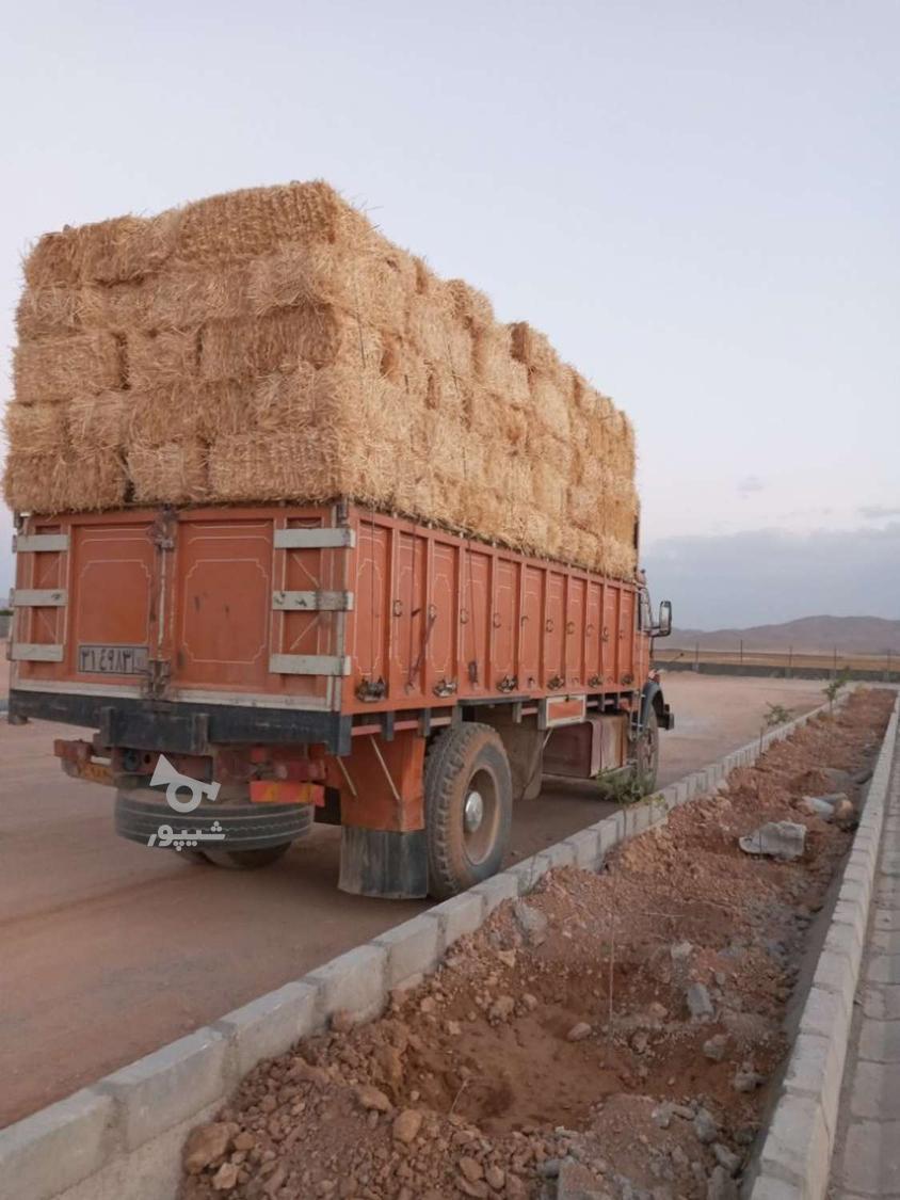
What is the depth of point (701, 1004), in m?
4.957
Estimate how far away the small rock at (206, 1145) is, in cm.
345.9
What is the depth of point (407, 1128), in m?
3.570
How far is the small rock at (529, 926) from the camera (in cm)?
601.6
